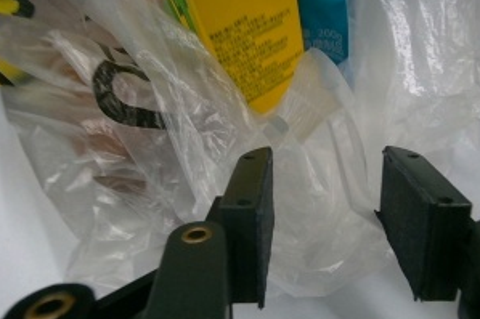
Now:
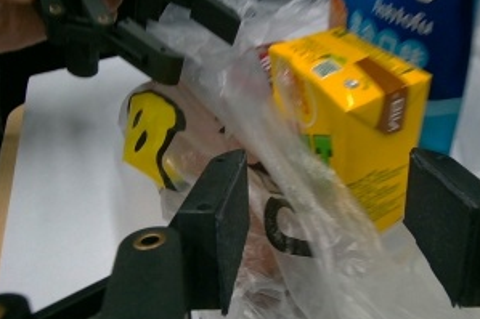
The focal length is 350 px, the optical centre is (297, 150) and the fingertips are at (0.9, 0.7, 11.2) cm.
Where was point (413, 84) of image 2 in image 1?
out of view
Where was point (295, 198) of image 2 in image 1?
[151, 64]
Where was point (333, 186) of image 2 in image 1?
[196, 54]
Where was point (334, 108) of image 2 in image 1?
out of view
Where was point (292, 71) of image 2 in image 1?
out of view
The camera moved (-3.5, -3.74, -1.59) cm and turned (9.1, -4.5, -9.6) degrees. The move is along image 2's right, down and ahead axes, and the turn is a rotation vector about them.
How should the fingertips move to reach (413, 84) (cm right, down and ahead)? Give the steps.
Same point in image 1: out of view, so can't triangulate
Depth ≈ 13.0 cm
Right of the camera = (x - centre x) · depth / focal length = (413 - 297) · 13.0 / 350 = 4.3 cm
Down from the camera = (y - centre y) · depth / focal length = (84 - 150) · 13.0 / 350 = -2.5 cm
From the fingertips = (right, down, depth) - fingertips = (4.3, -2.5, 13.0) - (0.9, 0.7, 11.2) = (3.4, -3.2, 1.8) cm
Between the fingers? no
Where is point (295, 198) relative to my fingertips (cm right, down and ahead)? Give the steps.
Same point in image 1: (151, 64)
Lens distortion: small
Corrected for the turn = (151, 64) rotated by (-9.1, 4.5, 9.6) degrees = (197, 103)
Parallax in x = 197 - 295 = -98 px
Pixels from centre = 197 - 297 = -100 px
Depth = (focal length · move right - pixels from centre · move ahead) / parallax = (350 · (-3.5) - (-100) · (-1.59)) / (-98) = (-1225 - 159) / (-98) = -1384 / (-98) = 14.1 cm
Right of the camera = (x - centre x) · depth / focal length = (295 - 297) · 14.1 / 350 = -0.1 cm
Down from the camera = (y - centre y) · depth / focal length = (198 - 150) · 14.1 / 350 = 1.9 cm
From the fingertips = (right, down, depth) - fingertips = (-0.1, 1.9, 14.1) - (0.9, 0.7, 11.2) = (-1.0, 1.2, 2.9) cm
Between the fingers? no
